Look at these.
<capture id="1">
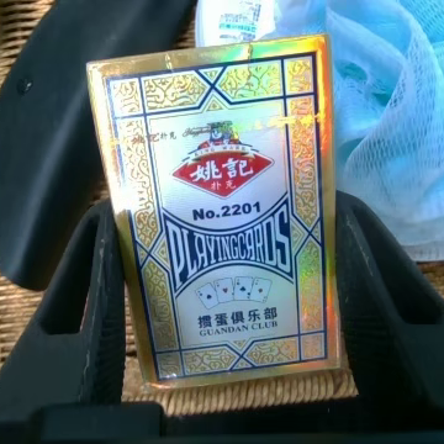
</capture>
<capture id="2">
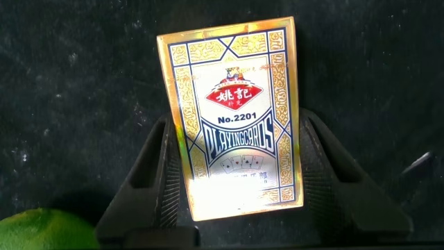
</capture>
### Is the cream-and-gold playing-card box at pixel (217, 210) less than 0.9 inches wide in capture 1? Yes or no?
No.

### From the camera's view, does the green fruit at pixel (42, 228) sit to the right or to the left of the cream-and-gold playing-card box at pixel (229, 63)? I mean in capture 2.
Left.

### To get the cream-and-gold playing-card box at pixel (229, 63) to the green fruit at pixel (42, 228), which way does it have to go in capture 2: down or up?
Down.

